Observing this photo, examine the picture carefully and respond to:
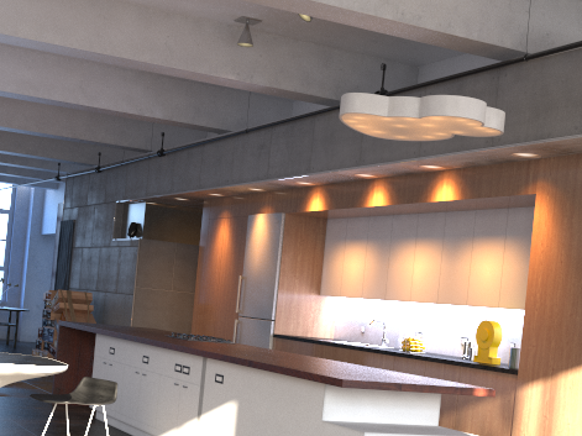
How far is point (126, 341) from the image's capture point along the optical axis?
10586 mm

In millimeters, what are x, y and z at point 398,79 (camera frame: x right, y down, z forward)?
(1099, -1406, 11408)

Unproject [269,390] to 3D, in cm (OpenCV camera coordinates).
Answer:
(-15, 122, 765)

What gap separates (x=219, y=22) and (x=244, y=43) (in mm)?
398

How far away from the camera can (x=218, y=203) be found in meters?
14.5

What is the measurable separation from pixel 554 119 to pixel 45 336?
36.1 ft

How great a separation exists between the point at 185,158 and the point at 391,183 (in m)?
4.40

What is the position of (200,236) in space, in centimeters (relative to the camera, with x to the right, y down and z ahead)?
(-122, 26, 1489)

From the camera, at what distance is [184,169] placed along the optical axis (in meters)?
14.3

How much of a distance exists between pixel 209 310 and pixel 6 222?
41.2ft

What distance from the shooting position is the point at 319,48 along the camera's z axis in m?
11.0

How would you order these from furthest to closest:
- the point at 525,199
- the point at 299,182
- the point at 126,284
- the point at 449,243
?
the point at 126,284, the point at 299,182, the point at 449,243, the point at 525,199

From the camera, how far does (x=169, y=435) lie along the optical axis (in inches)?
365

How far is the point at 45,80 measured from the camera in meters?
12.7

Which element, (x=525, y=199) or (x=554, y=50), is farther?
(x=525, y=199)

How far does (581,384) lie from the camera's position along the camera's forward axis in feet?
25.8

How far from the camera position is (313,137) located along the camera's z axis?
11.2 m

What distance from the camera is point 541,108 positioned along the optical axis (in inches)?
313

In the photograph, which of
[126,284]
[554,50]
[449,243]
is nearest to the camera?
[554,50]

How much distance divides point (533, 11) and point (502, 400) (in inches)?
119

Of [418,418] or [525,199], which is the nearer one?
[418,418]

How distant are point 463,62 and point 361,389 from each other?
15.5 feet

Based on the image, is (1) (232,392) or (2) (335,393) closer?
(2) (335,393)
